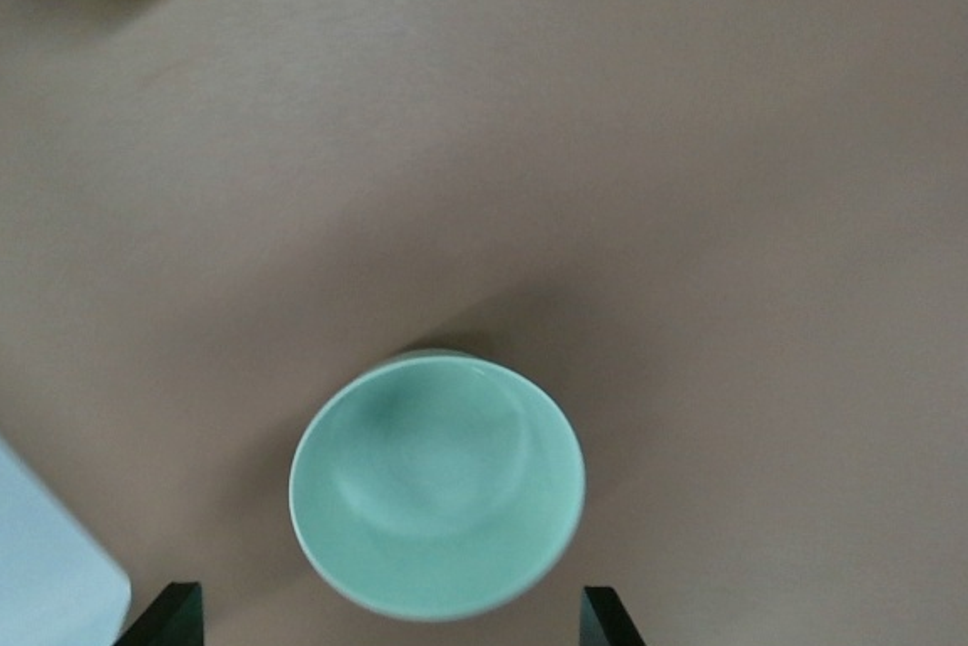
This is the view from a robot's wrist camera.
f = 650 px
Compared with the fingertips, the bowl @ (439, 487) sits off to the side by 12 millimeters to the right.
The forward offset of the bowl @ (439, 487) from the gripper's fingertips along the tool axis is 143 millimeters.
